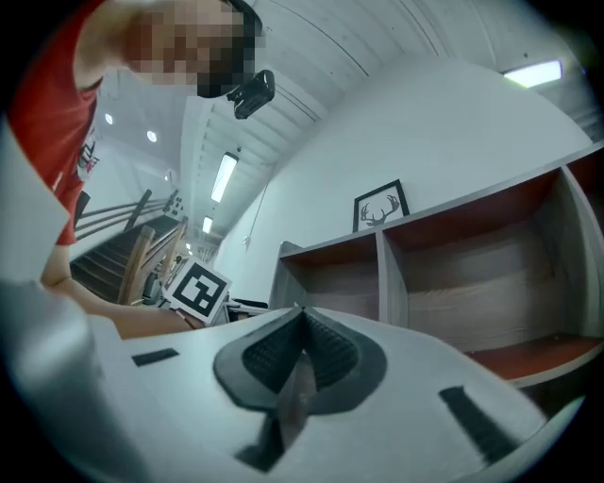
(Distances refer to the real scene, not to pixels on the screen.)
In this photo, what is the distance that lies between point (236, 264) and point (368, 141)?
1.62 metres

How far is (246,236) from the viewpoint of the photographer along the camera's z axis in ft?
4.93

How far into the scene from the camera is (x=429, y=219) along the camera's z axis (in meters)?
0.16

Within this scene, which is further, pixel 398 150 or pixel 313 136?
pixel 313 136

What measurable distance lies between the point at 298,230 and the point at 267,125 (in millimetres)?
1593

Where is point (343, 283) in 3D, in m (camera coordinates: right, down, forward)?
(0.113, 0.125, 0.374)

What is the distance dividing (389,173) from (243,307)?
51.4cm

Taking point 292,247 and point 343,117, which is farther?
point 343,117

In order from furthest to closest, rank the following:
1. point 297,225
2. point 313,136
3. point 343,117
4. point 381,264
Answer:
point 313,136 > point 343,117 > point 297,225 > point 381,264

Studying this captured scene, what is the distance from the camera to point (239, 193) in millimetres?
2697

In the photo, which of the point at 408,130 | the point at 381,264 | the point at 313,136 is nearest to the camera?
the point at 381,264

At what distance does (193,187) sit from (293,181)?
8.907ft

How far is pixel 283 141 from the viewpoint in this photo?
1633mm

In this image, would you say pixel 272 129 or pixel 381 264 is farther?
pixel 272 129

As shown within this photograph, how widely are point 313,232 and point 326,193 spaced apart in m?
0.19

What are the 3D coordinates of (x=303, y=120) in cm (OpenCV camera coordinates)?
(0.5, -133.9, 134.8)

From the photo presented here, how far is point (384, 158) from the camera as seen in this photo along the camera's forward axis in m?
0.42

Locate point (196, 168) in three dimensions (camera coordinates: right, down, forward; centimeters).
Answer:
(-190.5, -125.1, 205.9)

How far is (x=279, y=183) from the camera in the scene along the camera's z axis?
1.33 meters

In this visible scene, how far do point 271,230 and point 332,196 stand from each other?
0.57 metres

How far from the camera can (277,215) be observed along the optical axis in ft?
3.35

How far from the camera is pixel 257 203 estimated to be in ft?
5.89

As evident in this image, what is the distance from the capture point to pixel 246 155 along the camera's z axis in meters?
1.87
